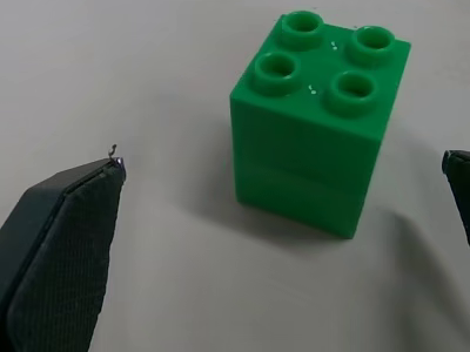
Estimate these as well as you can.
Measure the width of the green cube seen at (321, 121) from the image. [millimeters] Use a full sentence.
To fit around the green cube seen at (321, 121), the fingers should spread 31 mm.

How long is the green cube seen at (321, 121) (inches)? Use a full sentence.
Judging from the image, the green cube seen at (321, 121) is about 1.8 in long.

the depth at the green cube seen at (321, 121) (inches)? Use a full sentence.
The estimated depth of the green cube seen at (321, 121) from the camera is 3.5 in.

